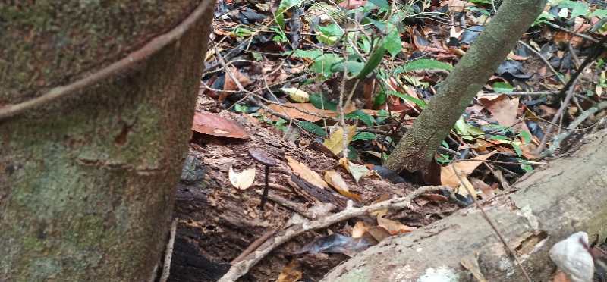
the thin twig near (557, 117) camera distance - 4.9 feet
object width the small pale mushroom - 0.1 feet
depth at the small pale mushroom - 2.9 feet
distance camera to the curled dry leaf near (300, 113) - 4.3 feet
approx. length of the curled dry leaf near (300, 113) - 0.4 feet
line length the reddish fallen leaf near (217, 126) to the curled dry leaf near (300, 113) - 1.1 feet
